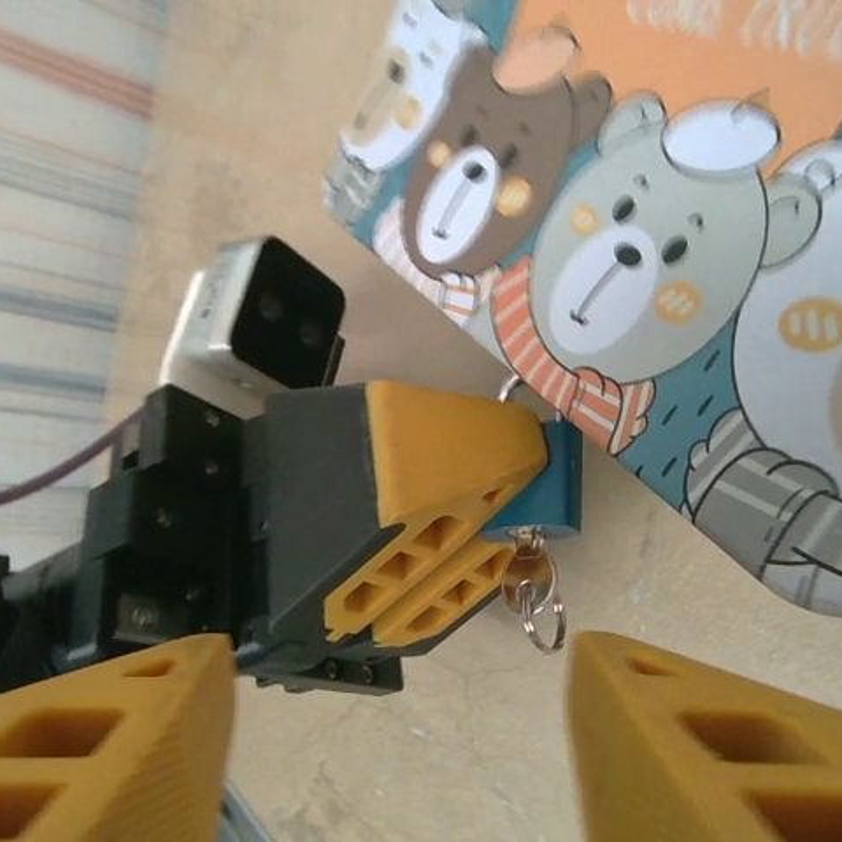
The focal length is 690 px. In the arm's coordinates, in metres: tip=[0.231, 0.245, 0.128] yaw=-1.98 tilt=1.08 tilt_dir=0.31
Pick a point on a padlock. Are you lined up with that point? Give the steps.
Padlock: at (560, 500)
Where the gripper would land, going straight down: (781, 638)
Error right in the picture ≈ -0.016 m
Error up in the picture ≈ 0.030 m
Picture right, in the arm's axes = (cos(yaw), sin(yaw)) = (cos(-1.98), sin(-1.98)) = (-0.398, -0.917)
Picture up, in the arm's axes = (-sin(yaw), cos(yaw)) = (0.917, -0.398)
Move = error right × picture right + error up × picture up = -0.016 × (-0.398, -0.917) + 0.030 × (0.917, -0.398) = (0.034, 0.003) m
Target = tip + move = (0.231, 0.245) + (0.034, 0.003) = (0.265, 0.248) m
Distance to move = √(0.034² + 0.003²) = 0.034 m
Lined up (within 0.02 m)? 0.034 ≥ 0.02, so no
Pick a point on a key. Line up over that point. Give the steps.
Key: at (527, 565)
Where the gripper would land, going straight down: (781, 638)
Error right in the picture ≈ -0.031 m
Error up in the picture ≈ 0.017 m
Picture right, in the arm's axes = (cos(yaw), sin(yaw)) = (cos(-1.98), sin(-1.98)) = (-0.398, -0.917)
Picture up, in the arm's axes = (-sin(yaw), cos(yaw)) = (0.917, -0.398)
Move = error right × picture right + error up × picture up = -0.031 × (-0.398, -0.917) + 0.017 × (0.917, -0.398) = (0.028, 0.022) m
Target = tip + move = (0.231, 0.245) + (0.028, 0.022) = (0.259, 0.267) m
Distance to move = √(0.028² + 0.022²) = 0.036 m
Lined up before moving (within 0.02 m)? 0.036 ≥ 0.02, so no
